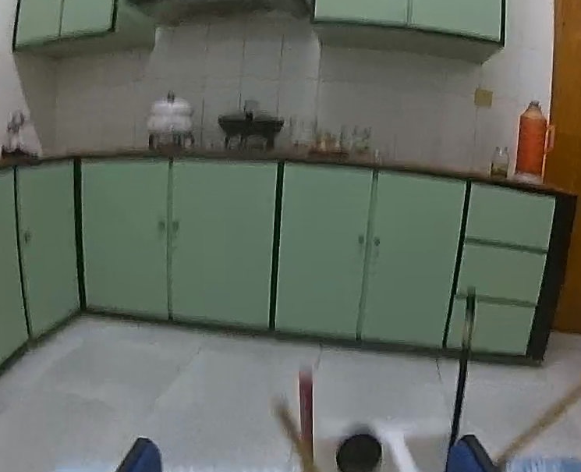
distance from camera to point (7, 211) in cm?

About 156 cm.

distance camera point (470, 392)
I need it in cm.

About 165 cm.

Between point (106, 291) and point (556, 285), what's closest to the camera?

That would be point (556, 285).

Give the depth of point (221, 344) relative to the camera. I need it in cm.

Around 196 cm.

